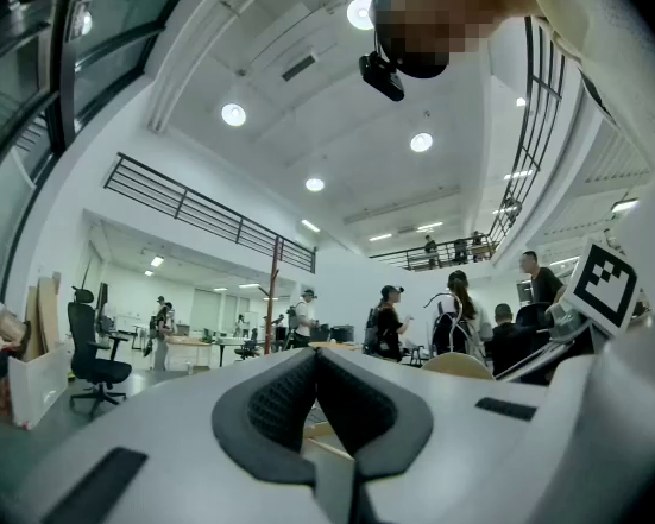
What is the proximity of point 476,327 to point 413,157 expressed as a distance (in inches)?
226.27

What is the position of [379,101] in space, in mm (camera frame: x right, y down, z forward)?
(1386, -4059, 3612)

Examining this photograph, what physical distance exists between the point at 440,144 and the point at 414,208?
3.214m

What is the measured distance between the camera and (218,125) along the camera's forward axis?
3.678 meters

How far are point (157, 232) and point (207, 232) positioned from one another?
109.5cm

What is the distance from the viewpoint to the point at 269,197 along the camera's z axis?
18.905 feet

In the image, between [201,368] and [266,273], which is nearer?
[201,368]

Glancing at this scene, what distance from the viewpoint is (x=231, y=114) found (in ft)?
9.644

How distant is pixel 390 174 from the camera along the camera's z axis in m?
5.837

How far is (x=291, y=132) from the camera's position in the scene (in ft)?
14.690

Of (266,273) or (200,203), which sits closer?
(200,203)

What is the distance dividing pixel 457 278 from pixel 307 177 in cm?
594.2

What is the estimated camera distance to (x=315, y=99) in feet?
11.913

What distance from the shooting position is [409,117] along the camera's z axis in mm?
3870

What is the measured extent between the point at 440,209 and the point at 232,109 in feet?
27.407

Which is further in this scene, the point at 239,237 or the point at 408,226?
the point at 408,226

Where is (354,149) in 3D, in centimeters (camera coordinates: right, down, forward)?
(87.8, -347.9, 501.8)

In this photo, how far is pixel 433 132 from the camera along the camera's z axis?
13.487 ft

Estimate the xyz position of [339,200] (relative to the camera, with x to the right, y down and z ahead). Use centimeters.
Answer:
(50.4, -254.6, 719.2)

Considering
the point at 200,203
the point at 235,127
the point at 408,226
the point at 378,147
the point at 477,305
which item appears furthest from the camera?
the point at 408,226

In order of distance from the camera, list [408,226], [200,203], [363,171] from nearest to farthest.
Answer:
1. [200,203]
2. [363,171]
3. [408,226]

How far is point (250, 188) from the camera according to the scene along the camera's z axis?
510.0cm

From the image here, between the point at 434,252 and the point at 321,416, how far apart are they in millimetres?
6692
